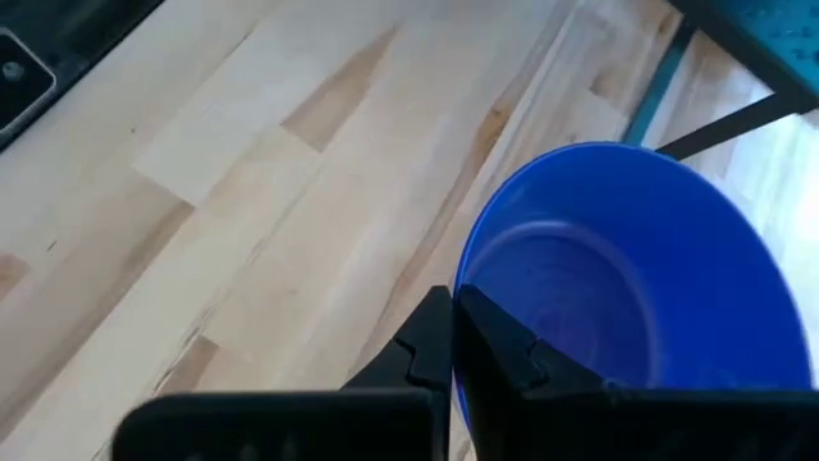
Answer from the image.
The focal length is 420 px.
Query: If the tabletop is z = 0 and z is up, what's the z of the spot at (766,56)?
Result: around 13.4 cm
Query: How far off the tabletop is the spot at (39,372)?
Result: around 0.0 cm
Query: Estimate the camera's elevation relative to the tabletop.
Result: around 25.3 cm
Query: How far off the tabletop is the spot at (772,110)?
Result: around 11.7 cm
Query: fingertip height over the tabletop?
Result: around 14.9 cm
